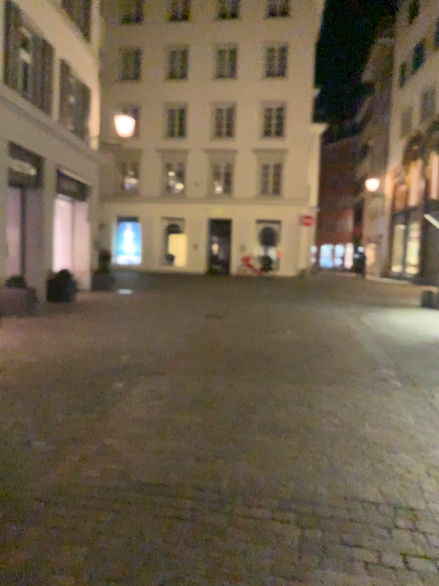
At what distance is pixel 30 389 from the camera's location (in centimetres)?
457

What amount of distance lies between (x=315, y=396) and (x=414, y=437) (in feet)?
3.39

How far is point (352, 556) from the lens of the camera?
7.56ft

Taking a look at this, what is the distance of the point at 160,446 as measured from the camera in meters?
3.43

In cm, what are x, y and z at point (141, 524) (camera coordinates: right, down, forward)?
(-38, 118, 247)

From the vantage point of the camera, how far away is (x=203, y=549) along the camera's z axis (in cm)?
229

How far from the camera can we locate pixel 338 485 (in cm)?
296

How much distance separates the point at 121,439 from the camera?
3529mm

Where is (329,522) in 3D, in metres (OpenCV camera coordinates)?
(0.57, 1.22, 2.57)

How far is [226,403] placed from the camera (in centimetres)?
438

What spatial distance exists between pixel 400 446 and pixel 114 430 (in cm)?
211

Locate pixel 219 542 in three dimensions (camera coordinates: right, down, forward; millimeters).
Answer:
(4, 1210, 2340)

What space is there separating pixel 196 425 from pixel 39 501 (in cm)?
140

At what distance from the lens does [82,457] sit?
3.22 m

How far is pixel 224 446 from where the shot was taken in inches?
136
